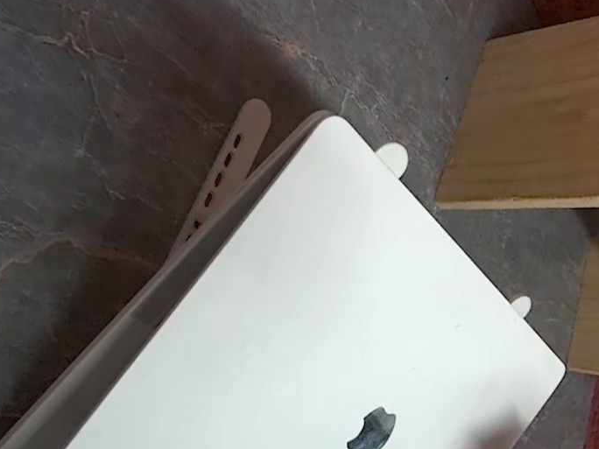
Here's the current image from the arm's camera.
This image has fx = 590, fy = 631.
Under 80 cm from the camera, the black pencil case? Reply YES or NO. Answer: Not in the image.
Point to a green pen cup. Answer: No green pen cup visible.
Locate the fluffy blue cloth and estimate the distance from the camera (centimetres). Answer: Fluffy blue cloth not visible.
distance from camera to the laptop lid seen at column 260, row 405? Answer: 29.6 cm.
